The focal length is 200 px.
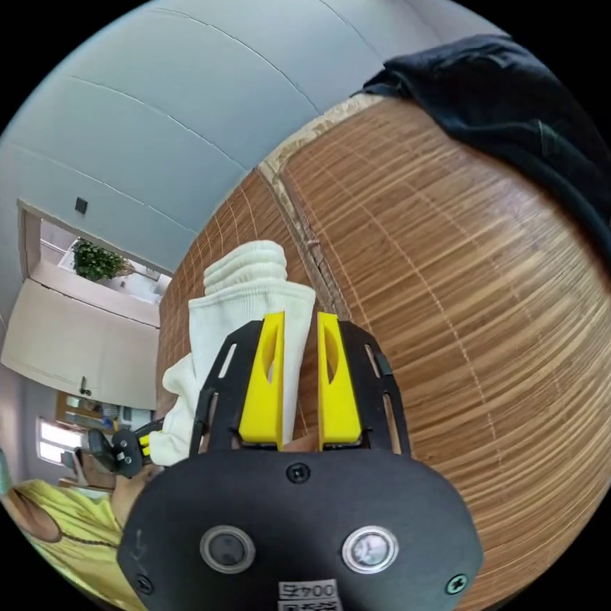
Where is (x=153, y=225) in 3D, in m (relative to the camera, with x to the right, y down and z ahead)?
(-1.084, -0.605, 1.113)

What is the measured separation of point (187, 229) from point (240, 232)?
1084 mm

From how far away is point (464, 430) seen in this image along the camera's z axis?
10.1 centimetres

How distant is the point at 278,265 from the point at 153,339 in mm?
2429

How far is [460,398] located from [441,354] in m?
0.040

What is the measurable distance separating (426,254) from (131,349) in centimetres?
253.9

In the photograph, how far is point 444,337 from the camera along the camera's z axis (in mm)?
140

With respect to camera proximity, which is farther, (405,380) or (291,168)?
(291,168)

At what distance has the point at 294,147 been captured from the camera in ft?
1.525

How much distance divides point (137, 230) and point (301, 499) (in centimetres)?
173.2

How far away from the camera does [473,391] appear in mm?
109

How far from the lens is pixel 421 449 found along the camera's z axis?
0.115 meters

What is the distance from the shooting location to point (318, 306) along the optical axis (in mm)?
238

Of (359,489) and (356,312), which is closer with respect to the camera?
(359,489)

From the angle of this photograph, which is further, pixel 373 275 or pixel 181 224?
pixel 181 224

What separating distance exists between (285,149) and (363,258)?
19.62 inches

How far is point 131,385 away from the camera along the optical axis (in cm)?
144.9

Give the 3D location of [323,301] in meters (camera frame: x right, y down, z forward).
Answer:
(0.022, -0.005, 0.236)

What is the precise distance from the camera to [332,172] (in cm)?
33.2

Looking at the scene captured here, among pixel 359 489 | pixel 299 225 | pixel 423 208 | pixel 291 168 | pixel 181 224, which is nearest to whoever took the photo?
pixel 359 489

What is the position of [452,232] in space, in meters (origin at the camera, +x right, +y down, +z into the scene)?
(0.151, -0.079, 0.164)

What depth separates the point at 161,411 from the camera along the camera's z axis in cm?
51.2

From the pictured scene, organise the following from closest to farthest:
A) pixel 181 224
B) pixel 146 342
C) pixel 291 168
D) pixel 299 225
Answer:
pixel 299 225, pixel 291 168, pixel 181 224, pixel 146 342
